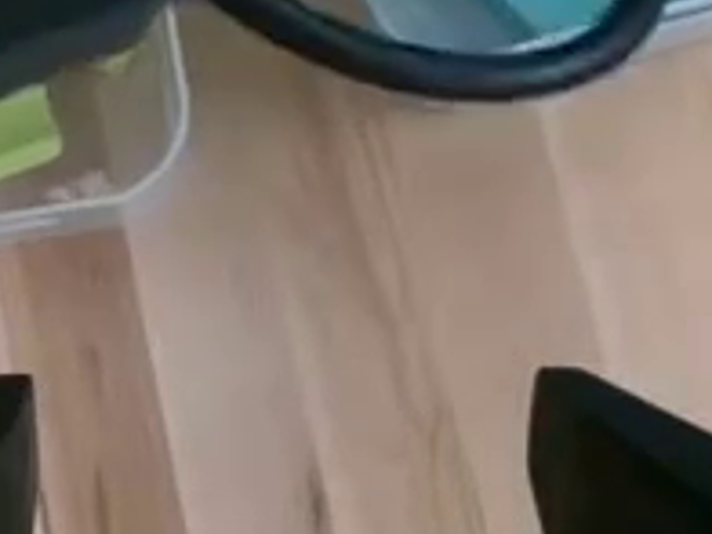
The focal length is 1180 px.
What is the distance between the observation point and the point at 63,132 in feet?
1.22

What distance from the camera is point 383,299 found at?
372 mm

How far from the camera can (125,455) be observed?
36.4 centimetres

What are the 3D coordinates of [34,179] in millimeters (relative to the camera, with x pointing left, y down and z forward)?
(104, -28, 371)

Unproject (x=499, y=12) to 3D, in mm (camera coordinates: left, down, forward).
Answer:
(-43, -79, 373)

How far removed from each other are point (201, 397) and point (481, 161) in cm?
11.4

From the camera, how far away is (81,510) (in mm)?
361

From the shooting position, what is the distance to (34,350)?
366 mm

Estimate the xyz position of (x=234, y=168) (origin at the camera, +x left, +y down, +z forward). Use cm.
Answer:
(4.0, -3.1, 37.5)

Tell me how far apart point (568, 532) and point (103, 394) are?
0.922 ft

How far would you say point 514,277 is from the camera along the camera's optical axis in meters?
0.37

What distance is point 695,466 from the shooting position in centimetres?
8.9

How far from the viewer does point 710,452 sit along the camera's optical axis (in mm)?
92

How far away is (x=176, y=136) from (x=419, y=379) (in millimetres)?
106

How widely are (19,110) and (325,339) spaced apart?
0.384 feet

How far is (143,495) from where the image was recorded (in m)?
0.36
